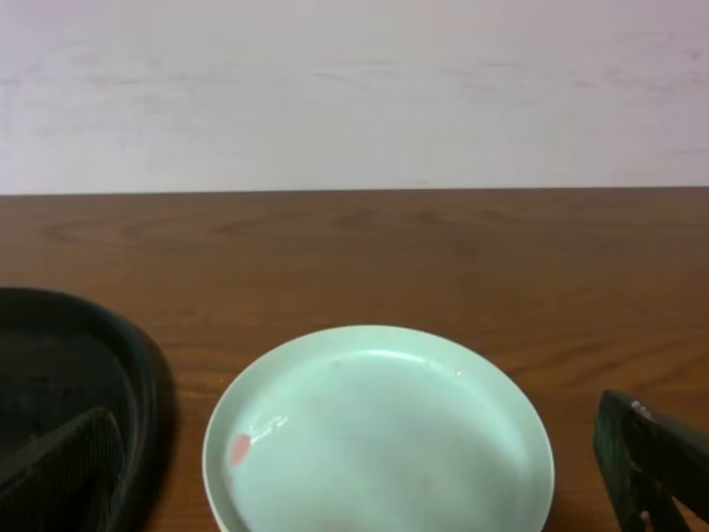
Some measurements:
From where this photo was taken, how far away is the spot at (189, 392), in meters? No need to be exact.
0.33 m.

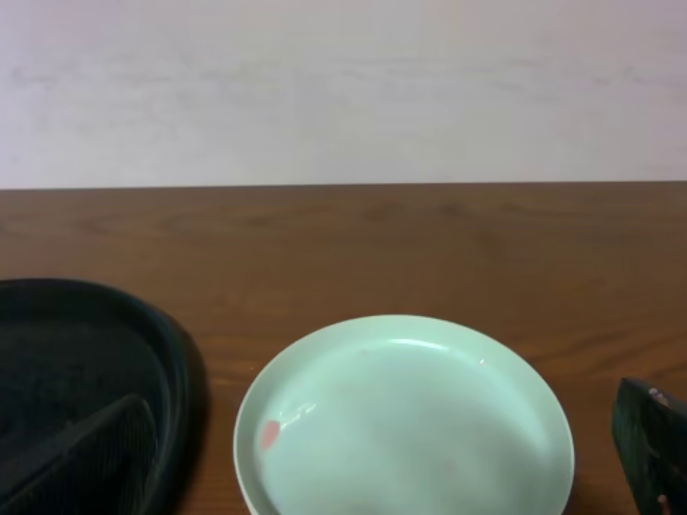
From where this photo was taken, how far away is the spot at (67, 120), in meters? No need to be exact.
0.59 m.

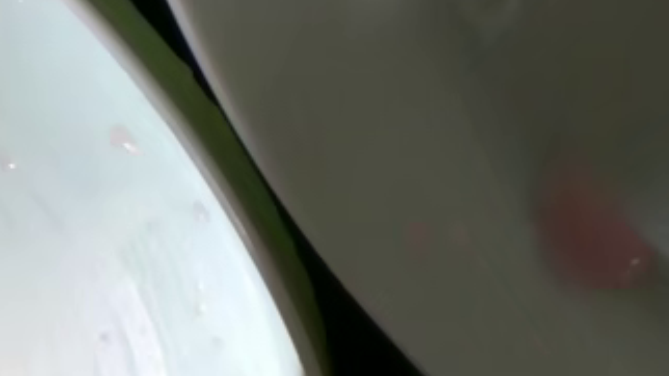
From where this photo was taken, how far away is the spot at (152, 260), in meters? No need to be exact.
0.10 m.

